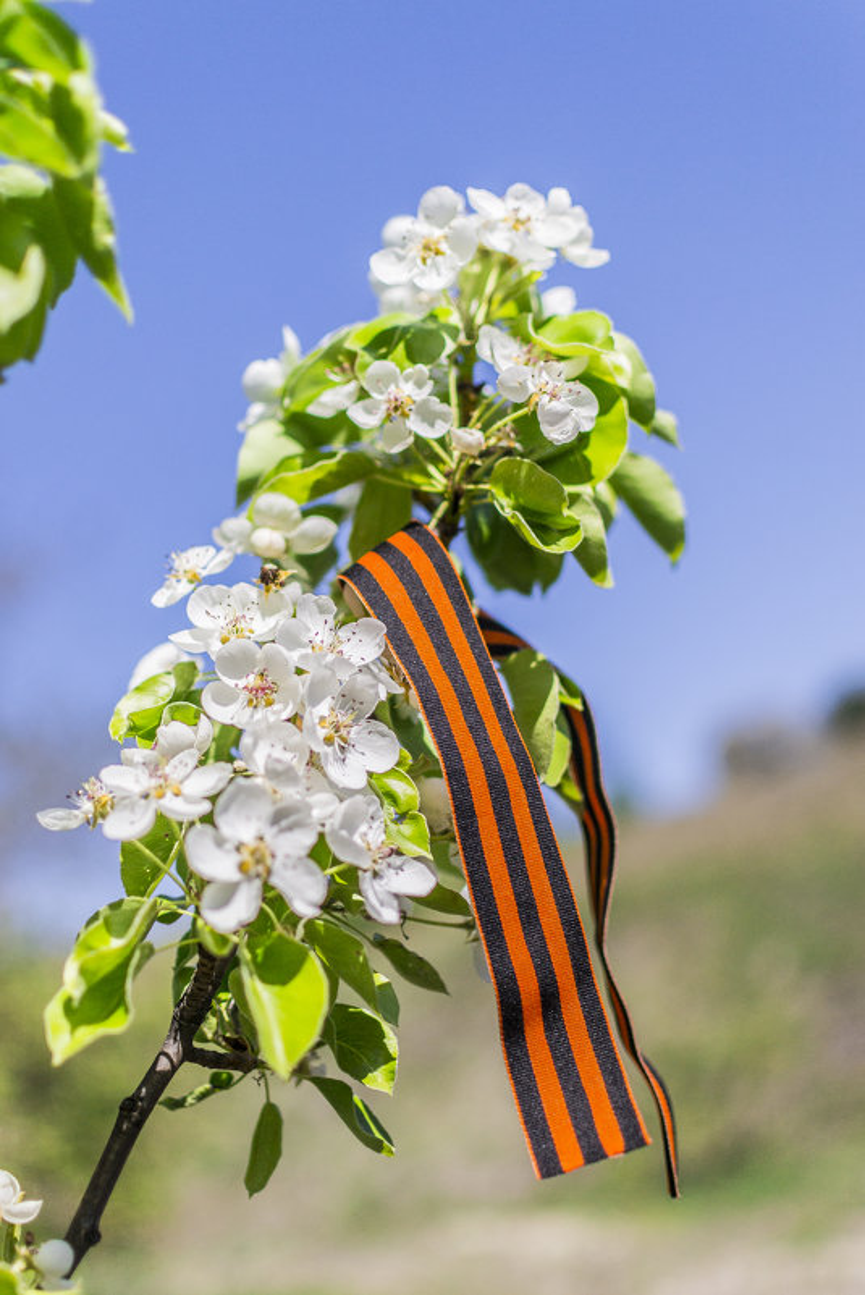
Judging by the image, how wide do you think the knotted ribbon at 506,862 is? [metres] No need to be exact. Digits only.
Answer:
0.02
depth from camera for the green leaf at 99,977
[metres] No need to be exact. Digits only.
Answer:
0.36
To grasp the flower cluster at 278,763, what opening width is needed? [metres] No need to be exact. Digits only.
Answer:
0.08
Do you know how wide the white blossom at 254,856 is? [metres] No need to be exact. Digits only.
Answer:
0.03
